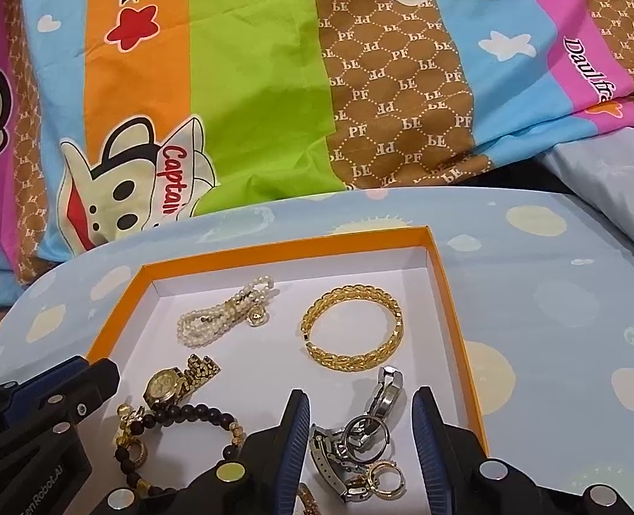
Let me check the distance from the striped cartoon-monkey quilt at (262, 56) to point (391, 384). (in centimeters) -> The striped cartoon-monkey quilt at (262, 56) and point (391, 384) sit about 35.4 cm from each other.
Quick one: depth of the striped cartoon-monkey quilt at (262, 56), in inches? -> The camera sees the striped cartoon-monkey quilt at (262, 56) at a depth of 14.0 in.
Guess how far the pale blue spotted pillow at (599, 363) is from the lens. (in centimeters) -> Relative to the camera, the pale blue spotted pillow at (599, 363) sits at a depth of 14.7 cm.
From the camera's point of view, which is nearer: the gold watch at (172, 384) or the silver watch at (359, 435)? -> Between the gold watch at (172, 384) and the silver watch at (359, 435), the lens is nearest to the silver watch.
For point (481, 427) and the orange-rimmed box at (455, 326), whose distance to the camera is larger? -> Of point (481, 427) and the orange-rimmed box at (455, 326), the camera is farther from the orange-rimmed box at (455, 326).
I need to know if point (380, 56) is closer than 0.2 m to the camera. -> no
